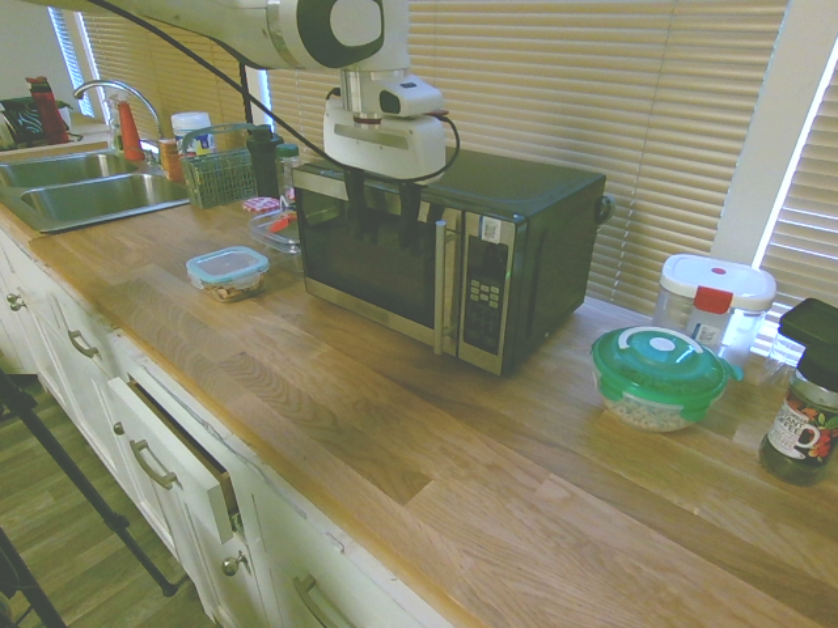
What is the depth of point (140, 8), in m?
0.458
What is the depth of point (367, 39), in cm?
52.7
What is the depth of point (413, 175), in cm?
62.1
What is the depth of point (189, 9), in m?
0.501
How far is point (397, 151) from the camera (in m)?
0.623
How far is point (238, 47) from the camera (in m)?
0.560
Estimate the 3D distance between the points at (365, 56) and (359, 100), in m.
0.060
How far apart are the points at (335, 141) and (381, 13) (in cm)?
19.7
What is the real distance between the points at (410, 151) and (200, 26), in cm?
24.9
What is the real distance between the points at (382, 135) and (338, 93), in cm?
10.3
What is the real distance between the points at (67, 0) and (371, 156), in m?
0.351
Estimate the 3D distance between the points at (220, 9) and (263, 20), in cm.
5.5
